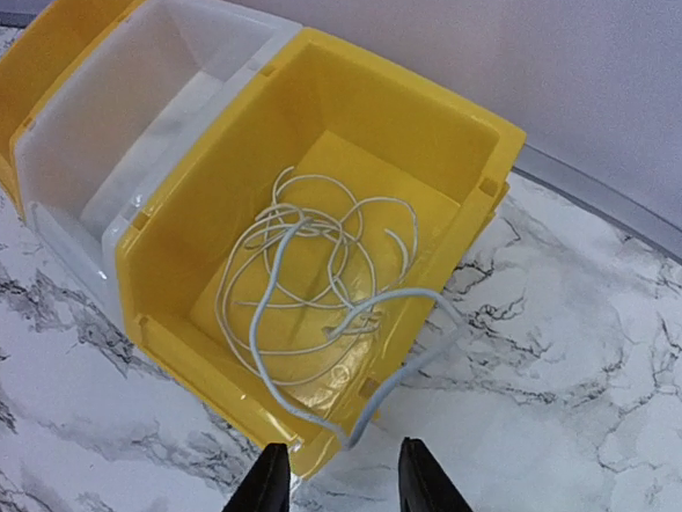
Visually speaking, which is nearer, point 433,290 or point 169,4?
point 433,290

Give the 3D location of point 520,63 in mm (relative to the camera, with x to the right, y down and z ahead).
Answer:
(99, -106, 188)

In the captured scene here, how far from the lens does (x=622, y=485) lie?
173 millimetres

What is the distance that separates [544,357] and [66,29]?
43.3 centimetres

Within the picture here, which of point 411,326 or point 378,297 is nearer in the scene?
point 411,326

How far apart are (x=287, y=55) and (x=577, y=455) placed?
0.871 ft

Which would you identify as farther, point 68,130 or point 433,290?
point 68,130

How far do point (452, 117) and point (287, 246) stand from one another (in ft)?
0.373

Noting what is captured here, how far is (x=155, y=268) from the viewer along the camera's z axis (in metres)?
0.178

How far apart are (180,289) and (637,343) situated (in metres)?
0.274

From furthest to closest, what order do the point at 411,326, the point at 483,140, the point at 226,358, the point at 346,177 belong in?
the point at 346,177 > the point at 226,358 > the point at 483,140 > the point at 411,326

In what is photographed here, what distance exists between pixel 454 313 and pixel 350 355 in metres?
0.061

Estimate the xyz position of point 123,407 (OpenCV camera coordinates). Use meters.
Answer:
(-0.134, 0.093, 0.209)

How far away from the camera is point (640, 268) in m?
0.210

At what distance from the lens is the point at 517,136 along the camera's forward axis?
154 millimetres

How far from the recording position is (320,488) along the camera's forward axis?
0.190 m

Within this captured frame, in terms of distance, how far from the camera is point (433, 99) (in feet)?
0.529

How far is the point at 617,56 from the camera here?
148 mm

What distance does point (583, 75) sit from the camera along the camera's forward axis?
0.564ft

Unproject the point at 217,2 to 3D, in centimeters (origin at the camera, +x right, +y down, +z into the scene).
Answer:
(-7.2, -14.6, 19.2)

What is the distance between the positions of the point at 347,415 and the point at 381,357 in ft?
0.088

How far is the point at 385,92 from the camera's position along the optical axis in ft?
0.565

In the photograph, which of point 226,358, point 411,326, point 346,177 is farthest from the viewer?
point 346,177
